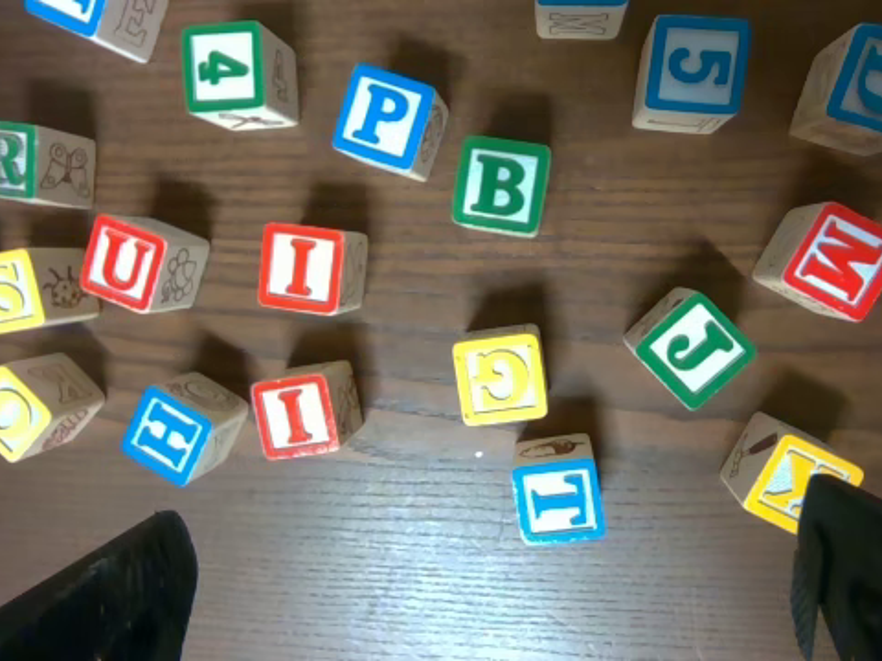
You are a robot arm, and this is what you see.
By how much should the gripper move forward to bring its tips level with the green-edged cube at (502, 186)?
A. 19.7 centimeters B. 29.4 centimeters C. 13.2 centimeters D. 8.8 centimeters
C
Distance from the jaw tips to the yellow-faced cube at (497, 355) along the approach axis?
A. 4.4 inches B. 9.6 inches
A
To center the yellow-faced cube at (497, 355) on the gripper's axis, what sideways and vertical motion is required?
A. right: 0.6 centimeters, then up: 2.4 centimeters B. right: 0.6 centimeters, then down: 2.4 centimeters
B
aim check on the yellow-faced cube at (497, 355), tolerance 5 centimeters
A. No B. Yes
B
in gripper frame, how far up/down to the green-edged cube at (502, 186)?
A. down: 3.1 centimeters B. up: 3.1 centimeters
B
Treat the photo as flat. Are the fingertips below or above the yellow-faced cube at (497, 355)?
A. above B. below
B
